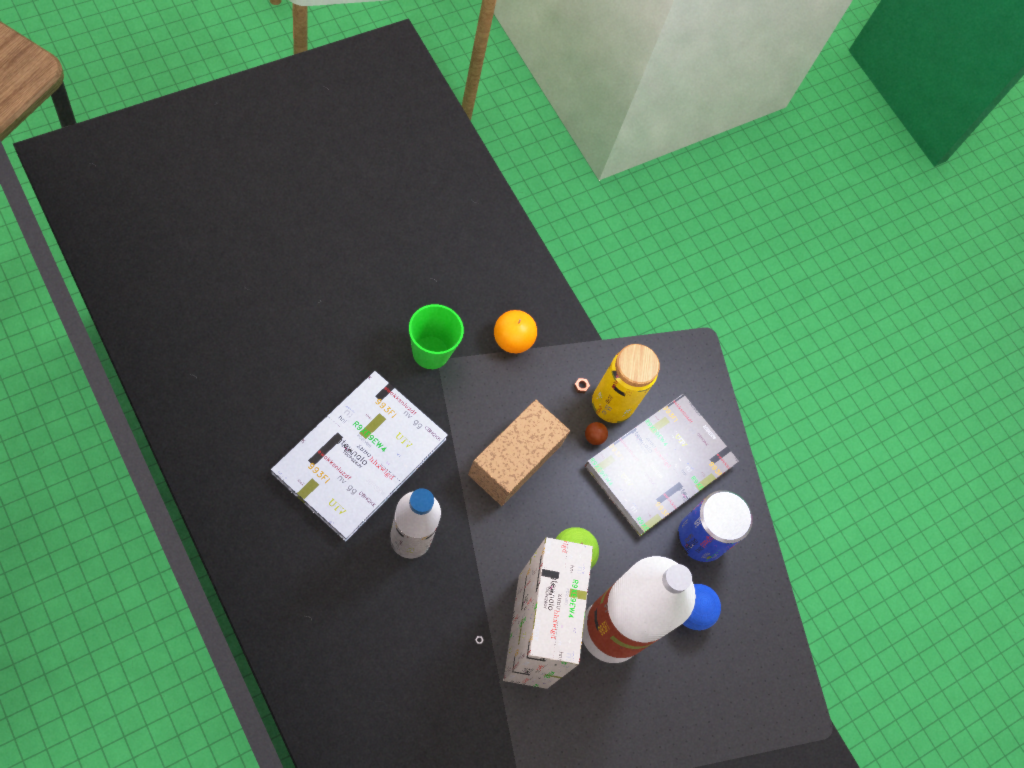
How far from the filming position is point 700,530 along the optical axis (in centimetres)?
152.4

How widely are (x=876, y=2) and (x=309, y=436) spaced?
2.180 metres

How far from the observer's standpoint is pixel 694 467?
1.635m

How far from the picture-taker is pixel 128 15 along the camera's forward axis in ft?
8.499

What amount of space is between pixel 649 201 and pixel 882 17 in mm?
760

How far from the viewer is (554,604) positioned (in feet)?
4.405

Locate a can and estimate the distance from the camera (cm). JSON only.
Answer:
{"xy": [715, 526], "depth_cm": 151.0}

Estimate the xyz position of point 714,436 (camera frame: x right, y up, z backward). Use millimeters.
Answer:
(298, -77, -1660)

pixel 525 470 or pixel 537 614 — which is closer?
pixel 537 614

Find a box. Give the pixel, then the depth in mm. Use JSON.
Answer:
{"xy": [518, 452], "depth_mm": 1556}

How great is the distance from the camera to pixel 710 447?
5.418ft

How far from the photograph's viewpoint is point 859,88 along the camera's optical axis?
2.861 meters

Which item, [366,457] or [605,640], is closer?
[605,640]

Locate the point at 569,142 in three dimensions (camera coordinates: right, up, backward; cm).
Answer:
(13.5, 56.7, -265.1)

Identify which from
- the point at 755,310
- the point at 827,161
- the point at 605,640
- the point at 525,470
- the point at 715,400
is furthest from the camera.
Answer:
the point at 827,161

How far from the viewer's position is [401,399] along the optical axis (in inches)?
63.34

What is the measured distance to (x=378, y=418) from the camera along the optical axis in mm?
1592

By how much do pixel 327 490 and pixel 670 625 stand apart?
20.06 inches

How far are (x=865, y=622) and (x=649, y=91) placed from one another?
3.868 feet
